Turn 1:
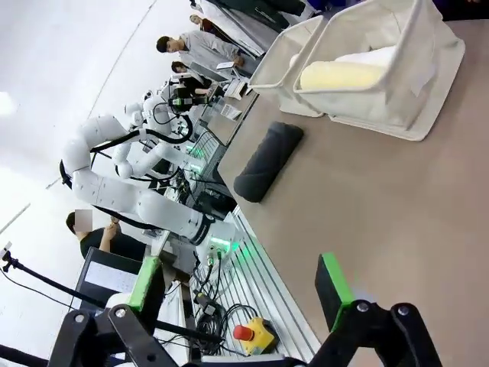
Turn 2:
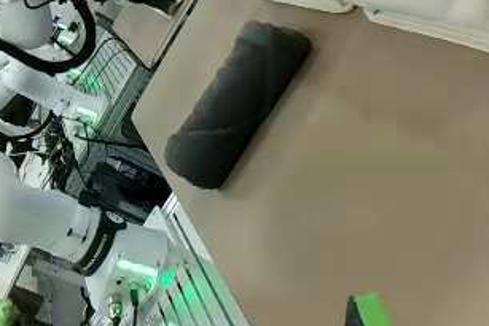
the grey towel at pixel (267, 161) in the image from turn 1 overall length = 0.213m
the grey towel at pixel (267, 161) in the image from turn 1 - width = 0.077m
